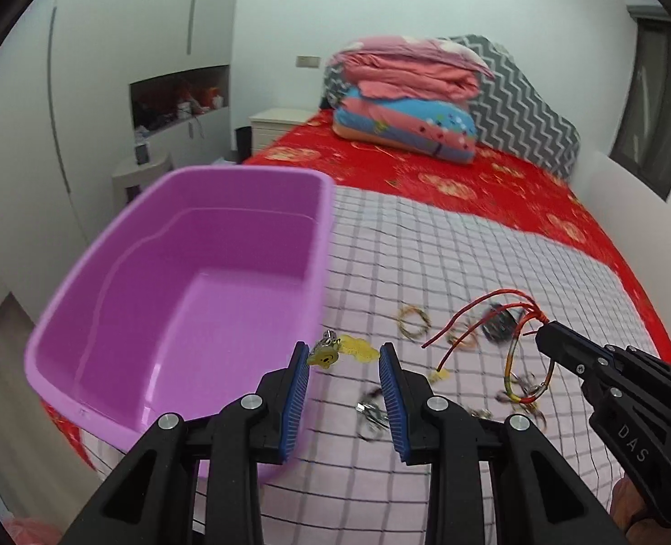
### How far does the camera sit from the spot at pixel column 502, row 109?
Around 132.7 centimetres

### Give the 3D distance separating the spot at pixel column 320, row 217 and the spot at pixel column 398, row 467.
Around 29.6 centimetres

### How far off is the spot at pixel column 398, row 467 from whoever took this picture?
Around 26.1 centimetres

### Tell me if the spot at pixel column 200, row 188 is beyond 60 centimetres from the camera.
Nope

